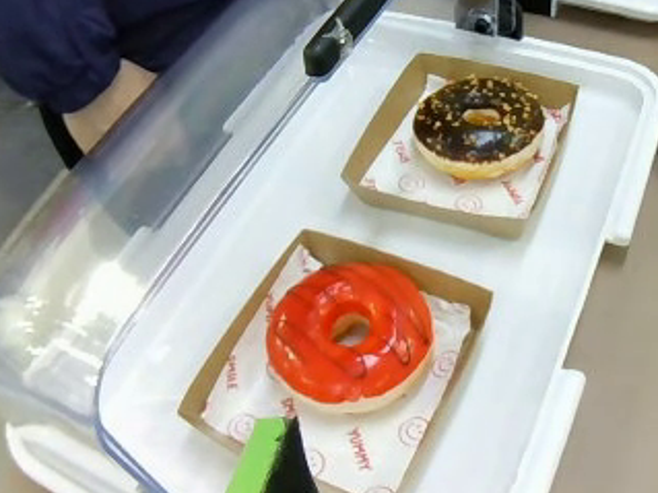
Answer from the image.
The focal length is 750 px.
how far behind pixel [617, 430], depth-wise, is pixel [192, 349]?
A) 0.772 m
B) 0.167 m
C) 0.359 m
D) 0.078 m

D) 0.078 m

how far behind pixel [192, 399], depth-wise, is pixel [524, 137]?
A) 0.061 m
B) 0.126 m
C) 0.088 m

C) 0.088 m

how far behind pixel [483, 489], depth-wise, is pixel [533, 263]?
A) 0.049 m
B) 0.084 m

B) 0.084 m

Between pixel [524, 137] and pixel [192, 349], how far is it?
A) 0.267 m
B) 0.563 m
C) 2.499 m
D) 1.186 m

A) 0.267 m

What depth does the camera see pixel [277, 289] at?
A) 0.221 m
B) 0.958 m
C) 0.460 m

C) 0.460 m

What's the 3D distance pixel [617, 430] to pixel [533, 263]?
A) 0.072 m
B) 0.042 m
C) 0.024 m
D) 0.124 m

D) 0.124 m

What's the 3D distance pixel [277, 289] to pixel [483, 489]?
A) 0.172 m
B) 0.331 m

A) 0.172 m

